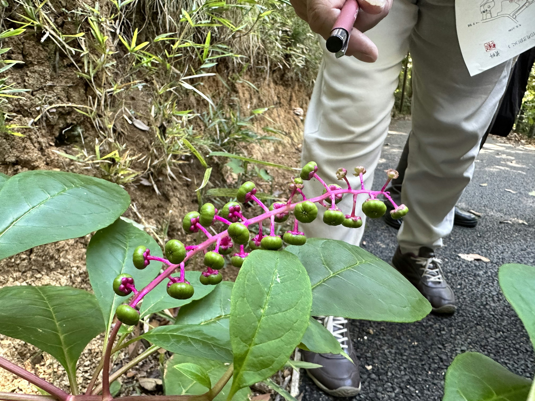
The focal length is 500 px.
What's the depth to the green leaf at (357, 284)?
22.4 cm
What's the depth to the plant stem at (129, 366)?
25.5 cm
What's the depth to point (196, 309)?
26.0 cm
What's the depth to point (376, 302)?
21.5 cm
